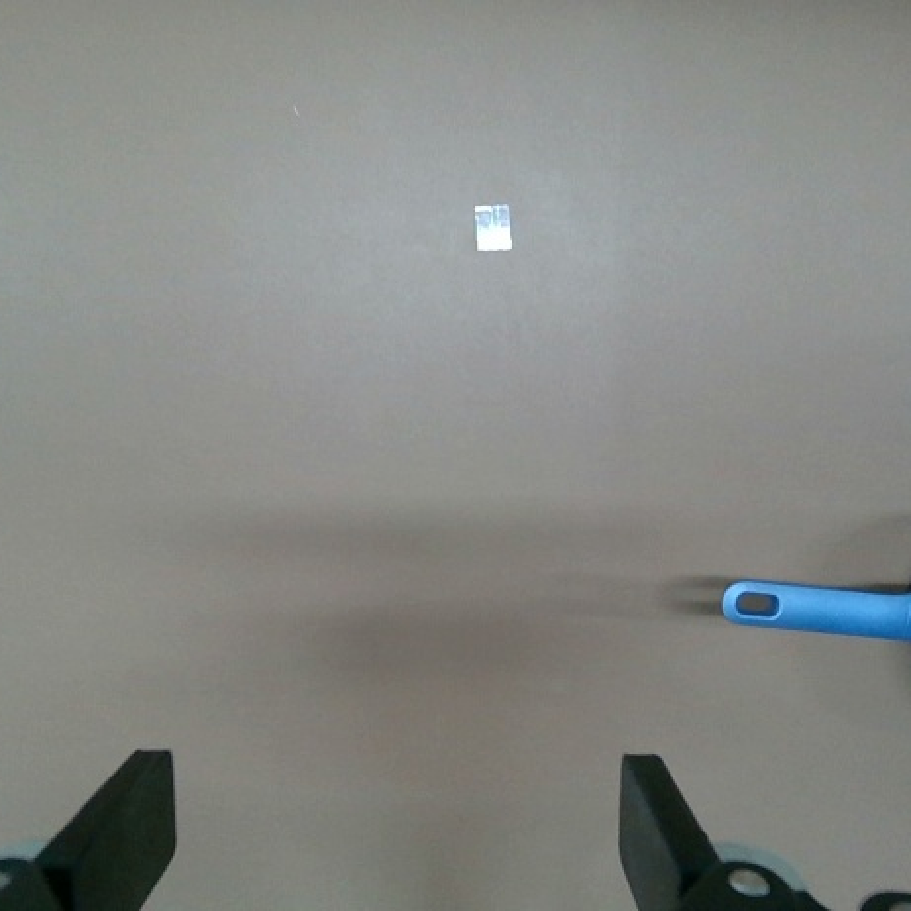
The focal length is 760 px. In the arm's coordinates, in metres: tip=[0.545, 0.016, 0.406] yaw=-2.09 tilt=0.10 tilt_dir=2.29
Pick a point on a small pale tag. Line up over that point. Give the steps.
Small pale tag: at (493, 228)
Where the gripper would land: (450, 465)
Gap right in the picture ≈ 0.034 m
Gap up in the picture ≈ 0.169 m
Picture right, in the arm's axes = (cos(yaw), sin(yaw)) = (cos(-2.09), sin(-2.09)) = (-0.496, -0.868)
Picture up, in the arm's axes = (-sin(yaw), cos(yaw)) = (0.868, -0.496)
Move = gap right × picture right + gap up × picture up = 0.034 × (-0.496, -0.868) + 0.169 × (0.868, -0.496) = (0.130, -0.113) m
Target = tip + move = (0.545, 0.016) + (0.130, -0.113) = (0.675, -0.097) m
Distance to move = √(0.130² + (-0.113)²) = 0.172 m
Lined up to begin with (within 0.02 m)? 0.172 ≥ 0.02, so no
